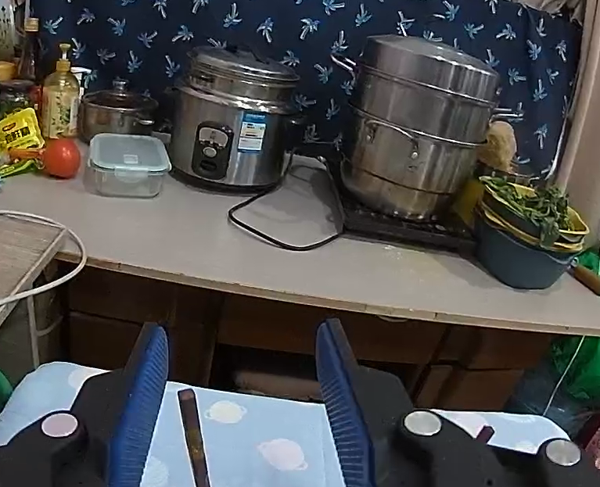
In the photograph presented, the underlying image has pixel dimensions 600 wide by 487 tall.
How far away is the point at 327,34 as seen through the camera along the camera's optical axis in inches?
42.12

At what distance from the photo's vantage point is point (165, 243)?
2.359 feet

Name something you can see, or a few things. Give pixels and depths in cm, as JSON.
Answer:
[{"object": "dotted blue cloth", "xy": [238, 435], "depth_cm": 47.2}, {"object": "rice cooker", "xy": [235, 126], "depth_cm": 87.2}]

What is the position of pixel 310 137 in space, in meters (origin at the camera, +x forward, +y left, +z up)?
(1.228, -0.031, 0.272)

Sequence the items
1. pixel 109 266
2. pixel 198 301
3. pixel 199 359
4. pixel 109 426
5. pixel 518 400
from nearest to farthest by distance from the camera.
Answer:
pixel 109 426 → pixel 109 266 → pixel 198 301 → pixel 199 359 → pixel 518 400

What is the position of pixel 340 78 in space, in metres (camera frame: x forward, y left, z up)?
(1.132, -0.106, 0.402)

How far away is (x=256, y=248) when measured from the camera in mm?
774

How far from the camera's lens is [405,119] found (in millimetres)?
820

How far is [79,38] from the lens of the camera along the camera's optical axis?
1049 millimetres

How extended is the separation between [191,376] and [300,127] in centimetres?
67.1

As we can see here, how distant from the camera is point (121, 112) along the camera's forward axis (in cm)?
97.5

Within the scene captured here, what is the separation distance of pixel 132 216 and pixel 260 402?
0.407 metres

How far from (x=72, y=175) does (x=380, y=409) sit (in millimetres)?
891

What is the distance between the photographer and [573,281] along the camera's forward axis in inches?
37.56

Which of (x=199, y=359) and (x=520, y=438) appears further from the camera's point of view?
(x=199, y=359)

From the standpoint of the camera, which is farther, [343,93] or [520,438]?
[343,93]

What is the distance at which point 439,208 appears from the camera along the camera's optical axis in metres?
0.920

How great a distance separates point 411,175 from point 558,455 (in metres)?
0.820
